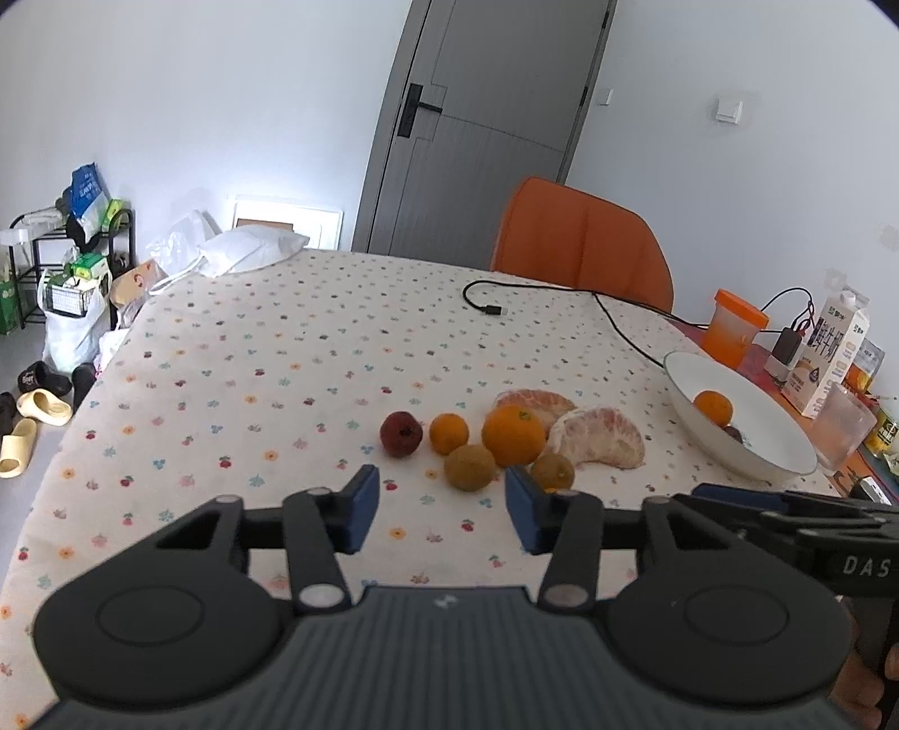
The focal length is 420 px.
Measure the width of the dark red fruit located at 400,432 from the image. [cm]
Just about 2 centimetres.

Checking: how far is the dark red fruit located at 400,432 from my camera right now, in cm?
Estimated at 23 centimetres.

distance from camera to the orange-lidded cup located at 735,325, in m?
It's 0.53 metres away.

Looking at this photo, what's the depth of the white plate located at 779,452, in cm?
The depth is 34 centimetres.

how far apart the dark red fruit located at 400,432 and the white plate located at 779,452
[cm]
Just about 41 centimetres.

